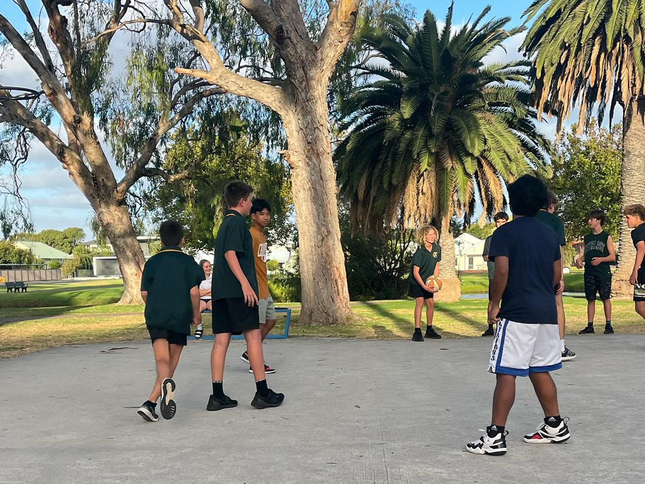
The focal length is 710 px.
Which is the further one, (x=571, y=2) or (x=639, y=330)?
(x=571, y=2)

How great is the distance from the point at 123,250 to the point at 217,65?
11.1 metres

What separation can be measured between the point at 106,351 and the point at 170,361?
5.02m

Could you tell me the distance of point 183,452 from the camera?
14.9 ft

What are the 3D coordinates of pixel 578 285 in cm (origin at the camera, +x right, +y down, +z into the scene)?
(1217, 206, 3386)

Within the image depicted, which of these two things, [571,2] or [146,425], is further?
[571,2]

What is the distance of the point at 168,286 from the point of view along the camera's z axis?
5.72m

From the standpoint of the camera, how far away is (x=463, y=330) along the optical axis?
12.6m

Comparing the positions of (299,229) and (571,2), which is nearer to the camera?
(299,229)

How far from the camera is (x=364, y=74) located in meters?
23.8

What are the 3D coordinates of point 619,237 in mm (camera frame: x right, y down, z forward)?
(9233, -143, 22125)

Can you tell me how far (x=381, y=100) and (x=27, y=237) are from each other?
1377 centimetres

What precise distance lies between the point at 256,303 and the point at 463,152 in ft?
58.4

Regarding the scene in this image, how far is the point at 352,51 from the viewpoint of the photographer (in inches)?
859

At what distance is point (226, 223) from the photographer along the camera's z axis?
19.8ft

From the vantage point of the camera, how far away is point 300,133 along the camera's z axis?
573 inches

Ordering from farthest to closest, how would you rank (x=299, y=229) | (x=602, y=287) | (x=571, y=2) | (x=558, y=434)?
(x=571, y=2), (x=299, y=229), (x=602, y=287), (x=558, y=434)

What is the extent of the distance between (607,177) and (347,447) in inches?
1575

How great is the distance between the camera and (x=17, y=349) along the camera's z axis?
11.1m

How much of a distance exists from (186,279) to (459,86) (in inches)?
748

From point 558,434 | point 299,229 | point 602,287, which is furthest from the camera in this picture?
point 299,229

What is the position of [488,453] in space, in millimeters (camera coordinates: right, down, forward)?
(1000, 1272, 4294)

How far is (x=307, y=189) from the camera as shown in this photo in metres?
14.5
